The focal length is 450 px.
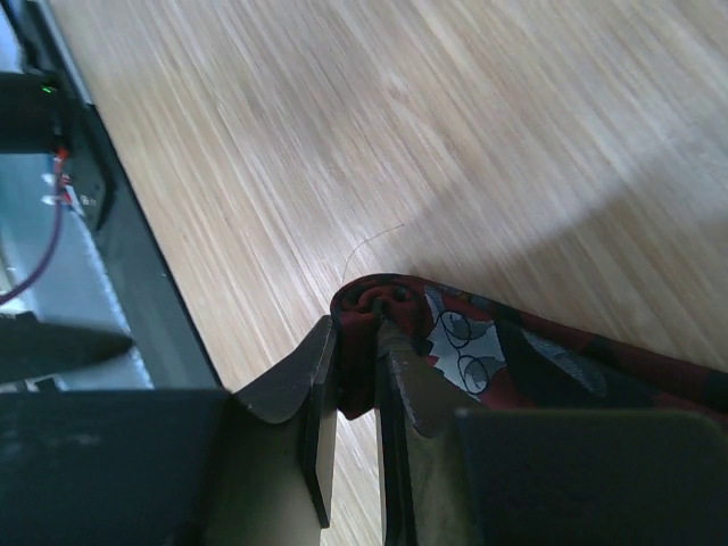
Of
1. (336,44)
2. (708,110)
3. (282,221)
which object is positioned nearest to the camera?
(708,110)

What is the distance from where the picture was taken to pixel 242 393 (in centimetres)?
8.2

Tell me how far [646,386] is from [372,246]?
9.8 cm

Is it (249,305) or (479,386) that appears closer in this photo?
(479,386)

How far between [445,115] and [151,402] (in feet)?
0.41

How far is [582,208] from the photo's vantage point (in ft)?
0.38

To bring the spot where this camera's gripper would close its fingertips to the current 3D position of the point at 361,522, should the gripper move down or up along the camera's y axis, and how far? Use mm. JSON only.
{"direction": "down", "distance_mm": 100}

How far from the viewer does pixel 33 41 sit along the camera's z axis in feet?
1.19

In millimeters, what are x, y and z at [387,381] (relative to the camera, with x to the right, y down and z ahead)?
(5, 23, 95)

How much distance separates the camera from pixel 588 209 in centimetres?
11.4

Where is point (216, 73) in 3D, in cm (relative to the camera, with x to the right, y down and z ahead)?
(-7.3, -9.7, 21.6)

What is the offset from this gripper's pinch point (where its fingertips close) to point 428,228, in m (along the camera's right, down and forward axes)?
(0.024, -0.033, 0.000)

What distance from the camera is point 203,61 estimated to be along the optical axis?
0.730 feet

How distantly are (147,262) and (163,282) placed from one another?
25 millimetres

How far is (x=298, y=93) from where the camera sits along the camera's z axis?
0.18 meters

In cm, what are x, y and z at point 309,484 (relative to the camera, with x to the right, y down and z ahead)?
(-0.8, 2.9, 6.2)

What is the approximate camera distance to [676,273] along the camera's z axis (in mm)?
104

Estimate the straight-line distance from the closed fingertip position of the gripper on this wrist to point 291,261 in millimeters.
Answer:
70

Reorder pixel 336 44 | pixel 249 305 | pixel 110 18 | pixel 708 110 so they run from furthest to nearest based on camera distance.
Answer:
1. pixel 110 18
2. pixel 249 305
3. pixel 336 44
4. pixel 708 110

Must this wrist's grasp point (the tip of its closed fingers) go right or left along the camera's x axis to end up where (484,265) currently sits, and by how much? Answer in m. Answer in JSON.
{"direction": "right", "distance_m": 0.040}

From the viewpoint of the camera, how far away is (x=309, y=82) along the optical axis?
17.4 cm

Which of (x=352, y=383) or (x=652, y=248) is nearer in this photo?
(x=652, y=248)

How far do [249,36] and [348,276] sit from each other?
11.4 centimetres

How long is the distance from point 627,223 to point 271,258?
6.11 inches

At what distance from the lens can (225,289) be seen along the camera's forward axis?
25.6 cm

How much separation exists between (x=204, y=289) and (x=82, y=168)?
0.18 metres

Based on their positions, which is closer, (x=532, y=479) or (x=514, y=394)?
(x=532, y=479)
